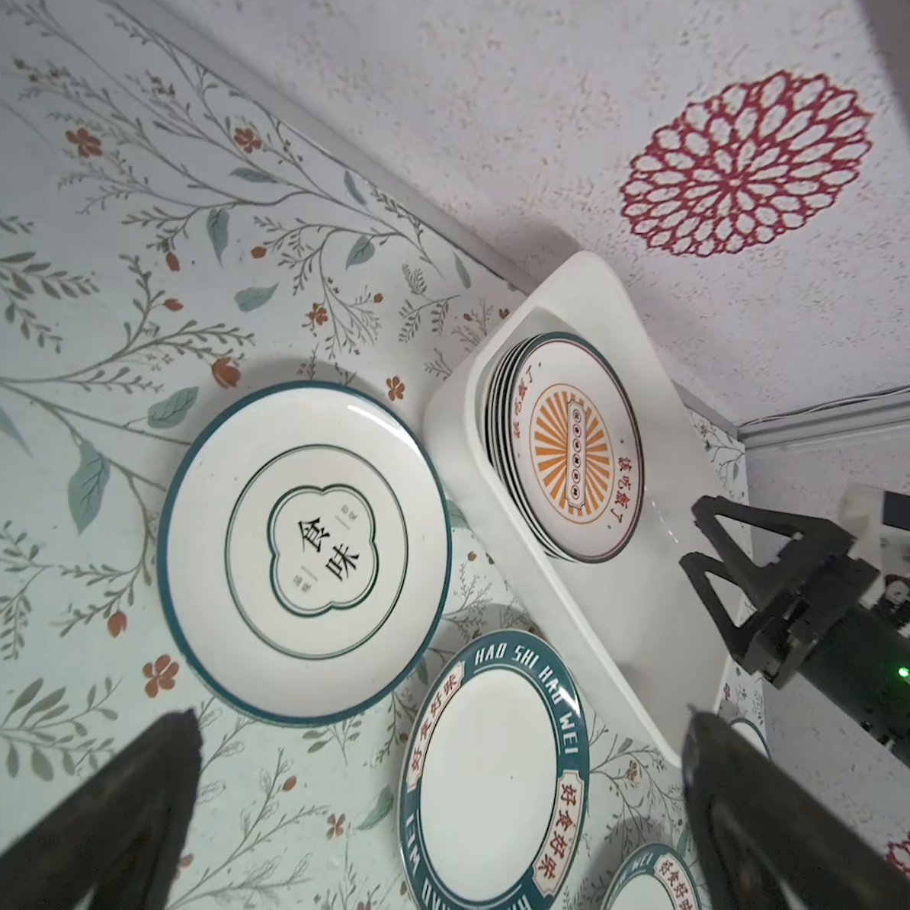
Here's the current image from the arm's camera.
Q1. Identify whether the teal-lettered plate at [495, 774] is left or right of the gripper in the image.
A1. Right

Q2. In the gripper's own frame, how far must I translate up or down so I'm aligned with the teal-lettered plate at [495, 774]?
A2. Down: 10.4 inches

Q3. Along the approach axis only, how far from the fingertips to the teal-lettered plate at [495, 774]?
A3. 6.3 inches

